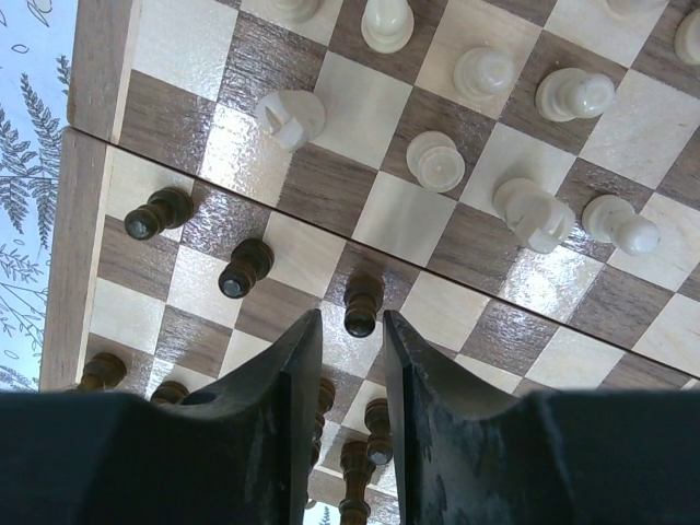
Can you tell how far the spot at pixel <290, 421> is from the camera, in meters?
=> 0.087 m
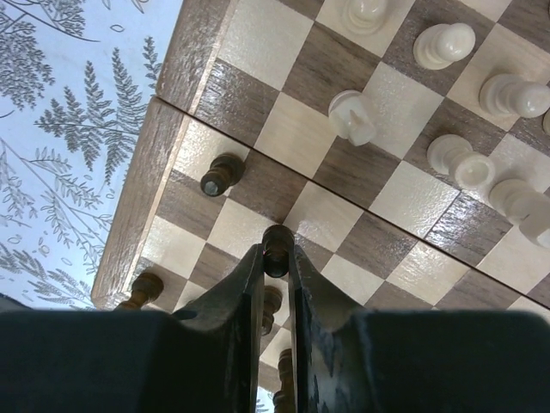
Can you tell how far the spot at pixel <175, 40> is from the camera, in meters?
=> 0.143 m
